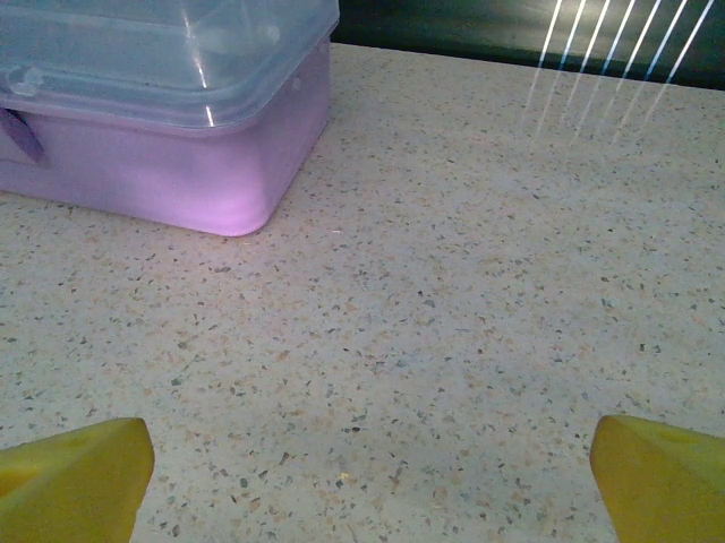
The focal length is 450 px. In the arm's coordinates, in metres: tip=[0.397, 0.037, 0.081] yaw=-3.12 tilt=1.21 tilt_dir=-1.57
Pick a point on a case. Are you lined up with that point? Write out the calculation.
Case: at (159, 125)
Spot straight below the gripper: (361, 528)
Gap right in the image: about -0.083 m
Gap up in the image: about 0.126 m
Image right, in the arm's axes = (cos(yaw), sin(yaw)) = (cos(-3.12), sin(-3.12)) = (-1.000, -0.022)
Image up, in the arm's axes = (-sin(yaw), cos(yaw)) = (0.022, -1.000)
Move = gap right * image right + gap up * image up = -0.083 * (-1.000, -0.022) + 0.126 * (0.022, -1.000) = (0.086, -0.124) m
New position = tip + move = (0.397, 0.037) + (0.086, -0.124) = (0.483, -0.087) m
Distance to move = sqrt(0.086^2 + (-0.124)^2) = 0.151 m
Lined up (within 0.02 m)? 0.151 >= 0.02, so no
